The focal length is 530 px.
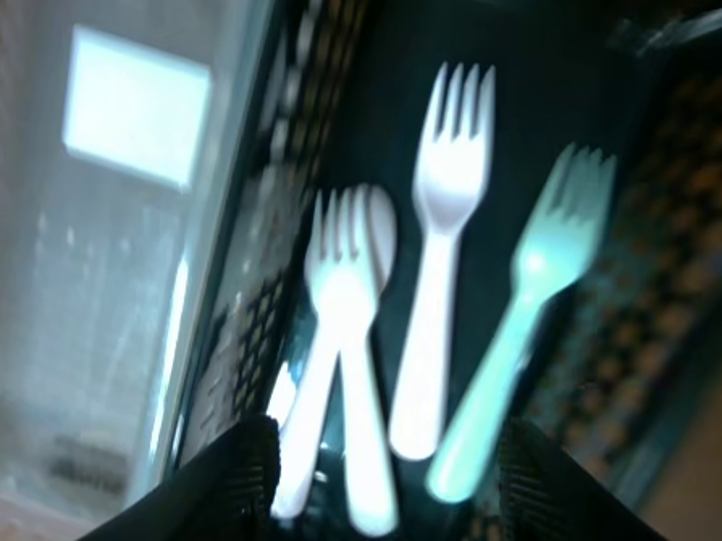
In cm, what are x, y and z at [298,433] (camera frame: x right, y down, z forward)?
(-2.7, 7.0, 22.8)

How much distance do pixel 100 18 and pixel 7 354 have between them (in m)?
0.155

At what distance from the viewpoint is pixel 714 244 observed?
0.413ft

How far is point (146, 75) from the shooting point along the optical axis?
200 millimetres

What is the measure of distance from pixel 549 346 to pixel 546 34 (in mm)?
114

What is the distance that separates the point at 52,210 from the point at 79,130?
3.7 centimetres

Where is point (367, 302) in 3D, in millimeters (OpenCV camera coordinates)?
(3, 12, 198)

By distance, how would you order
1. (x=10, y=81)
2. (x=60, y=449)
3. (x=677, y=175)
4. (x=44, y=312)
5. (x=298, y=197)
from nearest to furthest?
1. (x=677, y=175)
2. (x=298, y=197)
3. (x=10, y=81)
4. (x=44, y=312)
5. (x=60, y=449)

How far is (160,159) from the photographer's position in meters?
0.209

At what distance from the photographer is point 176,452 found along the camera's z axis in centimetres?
13.9

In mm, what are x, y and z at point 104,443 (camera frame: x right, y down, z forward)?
(-123, 83, 258)

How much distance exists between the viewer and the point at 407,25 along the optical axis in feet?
0.588

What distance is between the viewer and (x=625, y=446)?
0.137 meters

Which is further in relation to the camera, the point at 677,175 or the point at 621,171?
the point at 621,171

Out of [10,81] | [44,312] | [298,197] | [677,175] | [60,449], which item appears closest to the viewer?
[677,175]

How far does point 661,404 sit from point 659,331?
0.065 ft

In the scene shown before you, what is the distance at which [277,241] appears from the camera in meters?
0.165

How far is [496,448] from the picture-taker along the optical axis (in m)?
0.220

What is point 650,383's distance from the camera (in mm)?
135

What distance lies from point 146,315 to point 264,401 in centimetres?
6.4

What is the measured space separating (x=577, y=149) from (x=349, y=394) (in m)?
0.131

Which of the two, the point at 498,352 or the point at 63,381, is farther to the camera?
the point at 63,381
